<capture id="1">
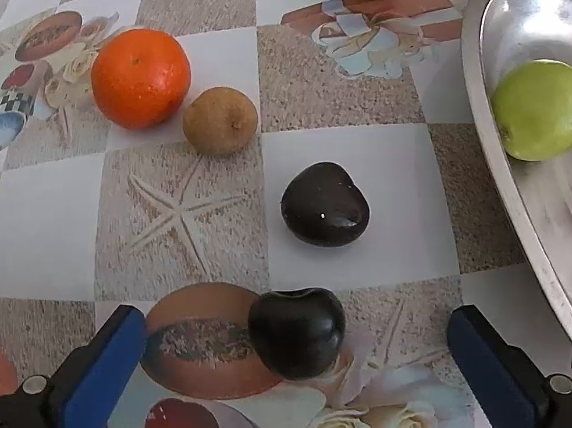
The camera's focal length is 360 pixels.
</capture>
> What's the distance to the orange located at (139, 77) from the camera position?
11.3 cm
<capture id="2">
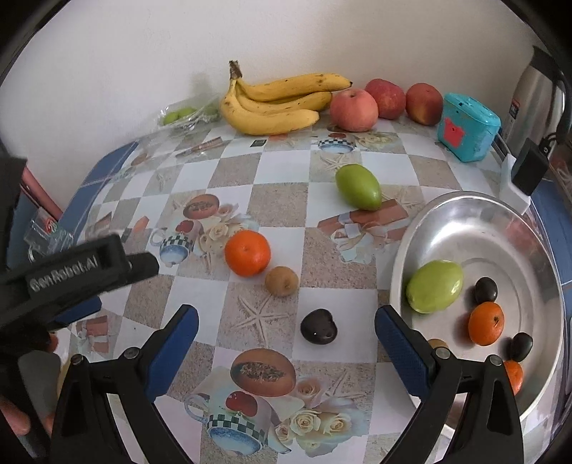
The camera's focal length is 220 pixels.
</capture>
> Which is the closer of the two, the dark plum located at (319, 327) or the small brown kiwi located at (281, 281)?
the dark plum
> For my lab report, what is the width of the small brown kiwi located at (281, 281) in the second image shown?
2.8 cm
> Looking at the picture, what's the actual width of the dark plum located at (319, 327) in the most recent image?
2.5 cm
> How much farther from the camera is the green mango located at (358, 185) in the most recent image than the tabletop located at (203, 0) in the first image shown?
3.1 cm
